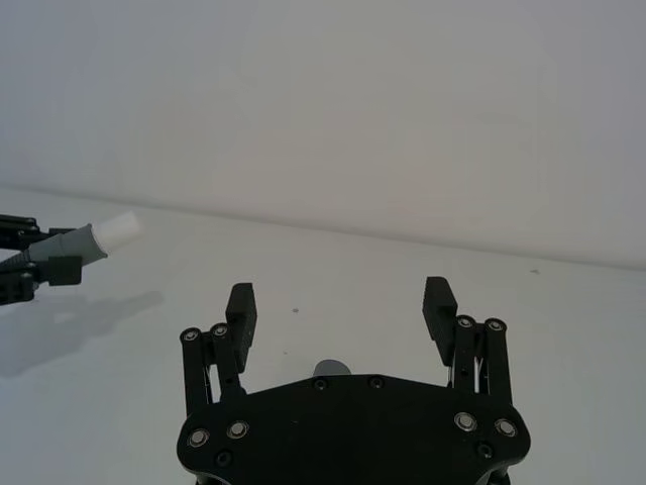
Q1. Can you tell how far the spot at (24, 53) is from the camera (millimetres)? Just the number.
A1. 439

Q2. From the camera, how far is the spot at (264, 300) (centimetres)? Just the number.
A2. 35.6

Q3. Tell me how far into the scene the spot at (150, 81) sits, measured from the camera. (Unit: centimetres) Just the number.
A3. 42.4

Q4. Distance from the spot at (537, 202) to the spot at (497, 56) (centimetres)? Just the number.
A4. 14.6

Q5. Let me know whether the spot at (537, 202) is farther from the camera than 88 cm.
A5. Nope

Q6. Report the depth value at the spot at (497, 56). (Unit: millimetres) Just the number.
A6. 331

